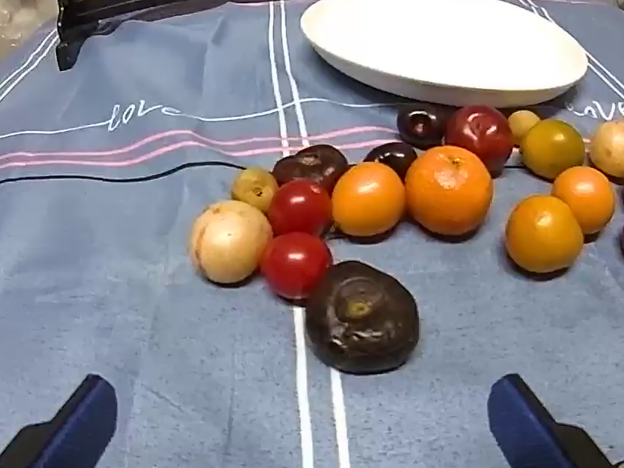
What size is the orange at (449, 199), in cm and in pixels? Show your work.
True size ≈ 4.6 cm
Opposite edges: (449, 145), (449, 238)
Apparent size = 238 - 145 = 93 px
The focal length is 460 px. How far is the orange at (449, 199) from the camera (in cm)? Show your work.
Depth = focal length × true size / apparent size = 460 × 4.6 / 93 = 22.8 cm
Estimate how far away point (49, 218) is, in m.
0.25
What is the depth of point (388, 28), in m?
0.41
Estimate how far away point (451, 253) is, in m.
0.22
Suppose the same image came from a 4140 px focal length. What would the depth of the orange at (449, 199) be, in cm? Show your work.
Depth = focal length × true size / apparent size = 4140 × 4.6 / 93 = 204.8 cm
